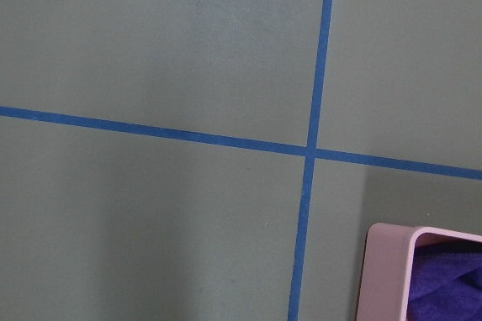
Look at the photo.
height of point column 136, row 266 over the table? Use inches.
0.0
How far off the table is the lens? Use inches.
15.9
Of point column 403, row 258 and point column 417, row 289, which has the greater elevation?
point column 403, row 258
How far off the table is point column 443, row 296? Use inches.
1.1
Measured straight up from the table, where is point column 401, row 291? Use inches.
3.8
